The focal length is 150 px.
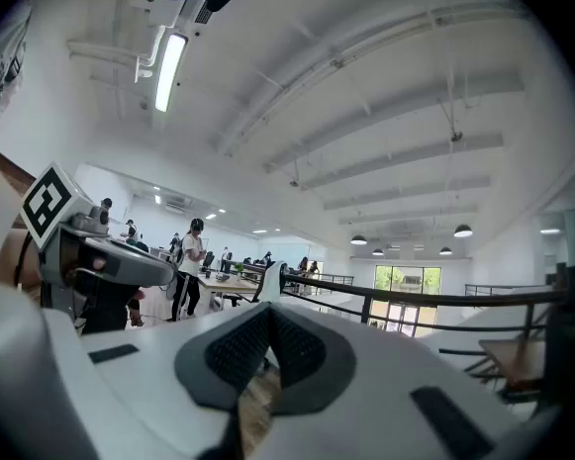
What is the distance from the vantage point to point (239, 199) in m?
3.767

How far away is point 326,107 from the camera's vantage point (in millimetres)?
2210

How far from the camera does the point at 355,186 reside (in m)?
4.547

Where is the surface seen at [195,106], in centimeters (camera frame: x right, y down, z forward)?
(-171.4, -239.1, 206.8)

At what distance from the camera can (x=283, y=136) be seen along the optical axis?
9.790 ft

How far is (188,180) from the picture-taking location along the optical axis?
2.903 meters

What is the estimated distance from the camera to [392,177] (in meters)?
3.737

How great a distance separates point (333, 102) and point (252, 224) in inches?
192.32

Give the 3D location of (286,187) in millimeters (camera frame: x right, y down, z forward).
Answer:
(-25, -1397, 4800)

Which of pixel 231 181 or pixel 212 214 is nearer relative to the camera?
pixel 231 181

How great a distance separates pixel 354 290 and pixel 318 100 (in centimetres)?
290.3

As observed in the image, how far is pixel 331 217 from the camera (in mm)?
6208

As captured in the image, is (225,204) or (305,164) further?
(305,164)

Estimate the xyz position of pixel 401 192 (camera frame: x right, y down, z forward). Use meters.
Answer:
(3.634, -1.190, 4.119)

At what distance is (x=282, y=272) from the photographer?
5.462ft

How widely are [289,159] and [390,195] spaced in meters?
3.462

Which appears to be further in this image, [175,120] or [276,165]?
[276,165]

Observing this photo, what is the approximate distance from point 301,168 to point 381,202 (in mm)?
2977

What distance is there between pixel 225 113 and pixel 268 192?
95.57 inches

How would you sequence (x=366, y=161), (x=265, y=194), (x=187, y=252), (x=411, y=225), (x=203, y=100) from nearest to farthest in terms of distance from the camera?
1. (x=187, y=252)
2. (x=203, y=100)
3. (x=366, y=161)
4. (x=265, y=194)
5. (x=411, y=225)

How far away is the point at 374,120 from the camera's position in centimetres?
210.0

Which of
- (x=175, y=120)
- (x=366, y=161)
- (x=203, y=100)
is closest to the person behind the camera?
(x=203, y=100)

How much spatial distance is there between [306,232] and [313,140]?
9.918ft
